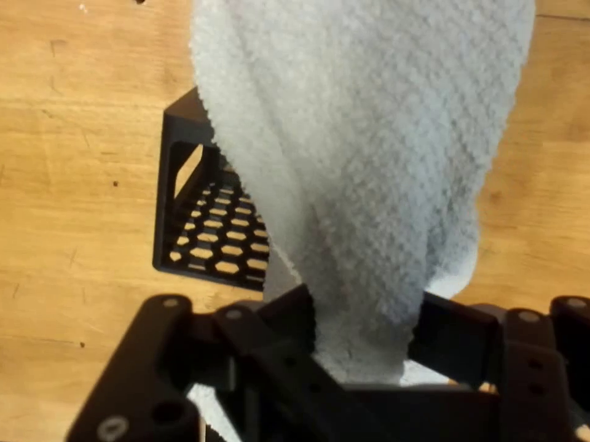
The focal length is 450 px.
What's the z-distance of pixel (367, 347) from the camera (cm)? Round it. 14
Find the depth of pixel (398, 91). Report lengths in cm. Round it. 13
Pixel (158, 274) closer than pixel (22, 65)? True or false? False
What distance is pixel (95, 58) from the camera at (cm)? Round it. 31
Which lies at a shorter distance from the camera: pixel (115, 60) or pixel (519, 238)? pixel (115, 60)
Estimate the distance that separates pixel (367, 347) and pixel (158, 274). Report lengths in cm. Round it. 28
